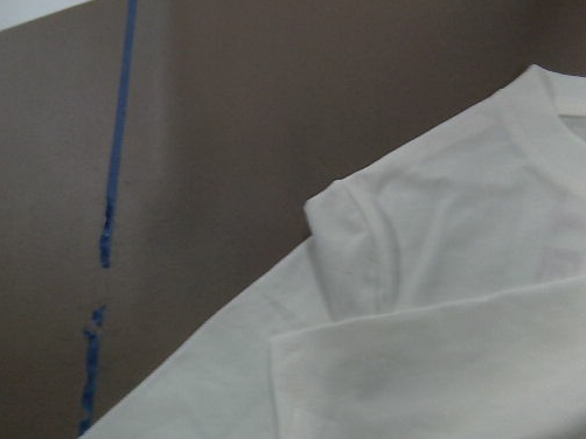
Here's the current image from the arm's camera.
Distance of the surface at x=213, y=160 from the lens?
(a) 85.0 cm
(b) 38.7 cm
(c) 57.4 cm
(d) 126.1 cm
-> (b) 38.7 cm
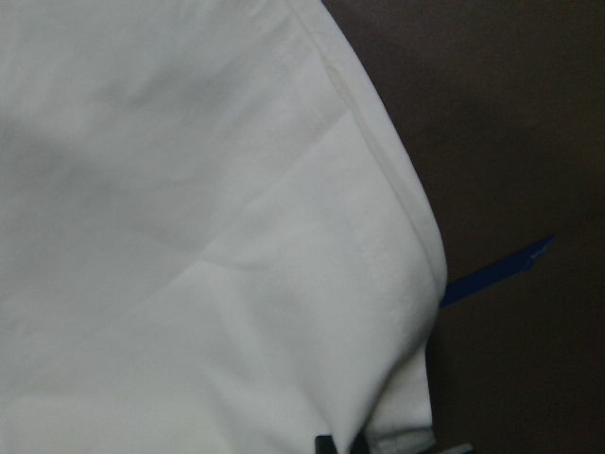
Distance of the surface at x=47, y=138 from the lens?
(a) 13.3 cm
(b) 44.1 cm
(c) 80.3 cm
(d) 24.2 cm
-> (d) 24.2 cm
